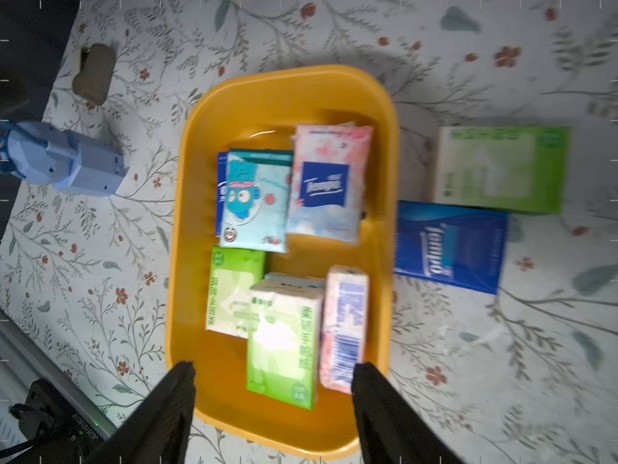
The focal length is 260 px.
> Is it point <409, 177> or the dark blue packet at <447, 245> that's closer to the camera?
Closer: the dark blue packet at <447, 245>
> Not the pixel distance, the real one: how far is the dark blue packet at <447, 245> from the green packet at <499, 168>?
2 inches or so.
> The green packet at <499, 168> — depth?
About 8 inches from the camera.
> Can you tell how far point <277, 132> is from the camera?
About 10 inches from the camera.
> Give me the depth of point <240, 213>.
The camera is 8 inches from point <240, 213>.
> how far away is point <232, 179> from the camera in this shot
It's 8 inches away.
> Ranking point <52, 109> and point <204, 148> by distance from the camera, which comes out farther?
It would be point <52, 109>.
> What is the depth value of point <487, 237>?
8 inches from the camera.
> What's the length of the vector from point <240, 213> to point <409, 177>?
About 6 inches, straight-line.
